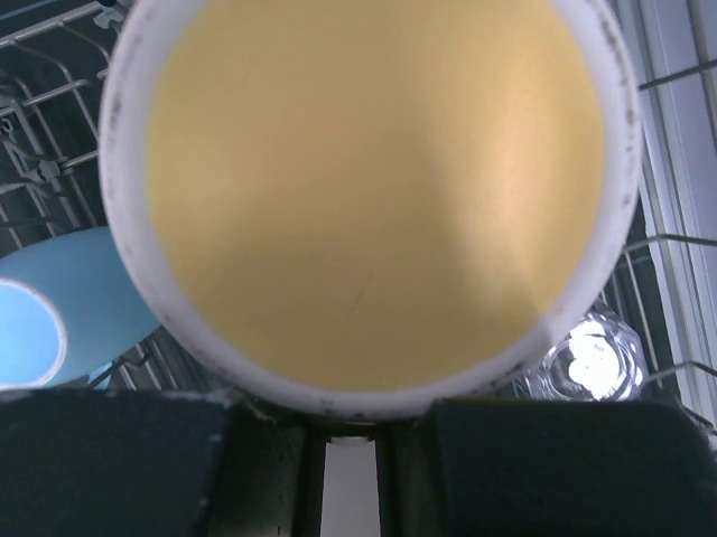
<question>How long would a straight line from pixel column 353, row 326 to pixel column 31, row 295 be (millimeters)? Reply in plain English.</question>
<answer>The vector from pixel column 353, row 326 to pixel column 31, row 295 has a length of 192 millimeters.</answer>
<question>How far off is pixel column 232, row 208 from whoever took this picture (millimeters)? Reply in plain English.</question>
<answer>The distance between the lens and pixel column 232, row 208 is 73 millimeters.</answer>
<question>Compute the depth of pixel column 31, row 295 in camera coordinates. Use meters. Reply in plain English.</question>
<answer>The depth of pixel column 31, row 295 is 0.196 meters.</answer>
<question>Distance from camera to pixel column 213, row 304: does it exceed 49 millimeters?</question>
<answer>yes</answer>
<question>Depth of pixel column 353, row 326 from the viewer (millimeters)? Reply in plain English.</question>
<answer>In camera coordinates, pixel column 353, row 326 has a depth of 73 millimeters.</answer>
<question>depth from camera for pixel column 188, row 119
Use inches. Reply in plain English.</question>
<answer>Relative to the camera, pixel column 188, row 119 sits at a depth of 2.8 inches.</answer>
